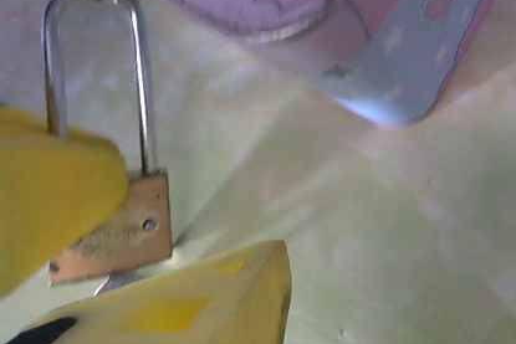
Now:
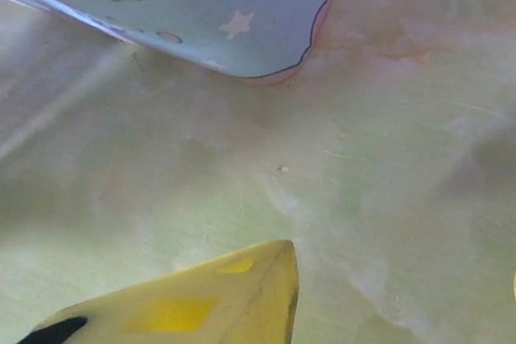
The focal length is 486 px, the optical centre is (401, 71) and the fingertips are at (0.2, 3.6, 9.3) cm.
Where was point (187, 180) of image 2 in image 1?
[347, 183]
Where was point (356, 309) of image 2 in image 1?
[492, 308]
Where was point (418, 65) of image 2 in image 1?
out of view
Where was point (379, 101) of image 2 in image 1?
out of view
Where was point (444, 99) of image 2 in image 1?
out of view
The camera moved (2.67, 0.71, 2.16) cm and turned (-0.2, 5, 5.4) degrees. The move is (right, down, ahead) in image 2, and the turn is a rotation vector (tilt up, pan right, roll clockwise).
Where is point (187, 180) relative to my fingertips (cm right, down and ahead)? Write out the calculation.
In image 1: (347, 183)
Lens distortion: small
Corrected for the turn = (347, 183) rotated by (0.2, -5, -5.4) degrees = (315, 189)
Shift in x = 315 - 187 = 128 px
Pixels from centre = 315 - 401 = -86 px
Depth = (focal length · move right - pixels from centre · move ahead) / shift = (486 · 2.67 - (-86) · 2.16) / 128 = (1297.62 - (-185.76)) / 128 = 1483.38 / 128 = 11.6 cm
Right of the camera = (x - centre x) · depth / focal length = (187 - 401) · 11.6 / 486 = -5.1 cm
Down from the camera = (y - centre y) · depth / focal length = (180 - 71) · 11.6 / 486 = 2.6 cm
From the fingertips = (right, down, depth) - fingertips = (-5.1, 2.6, 11.6) - (0.2, 3.6, 9.3) = (-5.3, -1.0, 2.3) cm
Between the fingers? no
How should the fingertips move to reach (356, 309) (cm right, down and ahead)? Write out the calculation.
In image 1: (492, 308)
Lens distortion: small
Corrected for the turn = (492, 308) rotated by (0.2, -5, -5.4) degrees = (470, 295)
Shift in x = 470 - 356 = 114 px
Pixels from centre = 470 - 401 = 69 px
Depth = (focal length · move right - pixels from centre · move ahead) / shift = (486 · 2.67 - 69 · 2.16) / 114 = (1297.62 - 149.04) / 114 = 1148.58 / 114 = 10.1 cm
Right of the camera = (x - centre x) · depth / focal length = (356 - 401) · 10.1 / 486 = -0.9 cm
Down from the camera = (y - centre y) · depth / focal length = (309 - 71) · 10.1 / 486 = 4.9 cm
From the fingertips = (right, down, depth) - fingertips = (-0.9, 4.9, 10.1) - (0.2, 3.6, 9.3) = (-1.1, 1.3, 0.8) cm
Between the fingers? maybe
